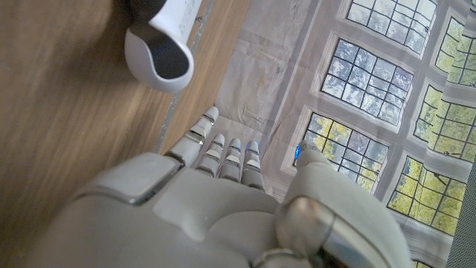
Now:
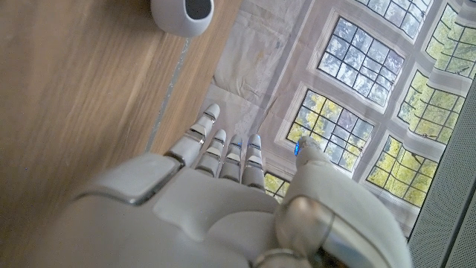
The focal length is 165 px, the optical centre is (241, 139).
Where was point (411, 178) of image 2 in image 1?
[437, 201]
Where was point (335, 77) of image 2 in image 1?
[341, 98]
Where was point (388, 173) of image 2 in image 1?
[411, 198]
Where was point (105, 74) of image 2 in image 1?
[72, 139]
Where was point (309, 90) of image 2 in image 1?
[313, 113]
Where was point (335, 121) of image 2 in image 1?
[345, 144]
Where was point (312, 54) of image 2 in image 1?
[314, 77]
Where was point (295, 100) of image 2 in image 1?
[300, 125]
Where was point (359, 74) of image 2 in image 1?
[366, 94]
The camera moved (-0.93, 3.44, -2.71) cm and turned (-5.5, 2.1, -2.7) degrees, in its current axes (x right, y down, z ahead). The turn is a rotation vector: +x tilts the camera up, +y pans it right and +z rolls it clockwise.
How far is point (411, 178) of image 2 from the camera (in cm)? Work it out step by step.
In image 1: (437, 201)
Lens distortion: small, but non-square pixels can throw off triangulation
Estimated depth ≈ 62.9 cm
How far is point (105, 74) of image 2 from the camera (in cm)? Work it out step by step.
In image 1: (72, 139)
Lens distortion: small
Corrected for the turn = (72, 139) rotated by (5.5, -2.1, 2.7) degrees = (58, 114)
Disparity in x = 58 - 105 = -47 px
Pixels from centre = 58 - 241 = -183 px
Depth = (focal length * move right - pixels from centre * move ahead) / disparity = (165 * (-0.93) - (-183) * (-2.71)) / (-47) = (-153.45 - 495.93) / (-47) = -649.38 / (-47) = 13.8 cm
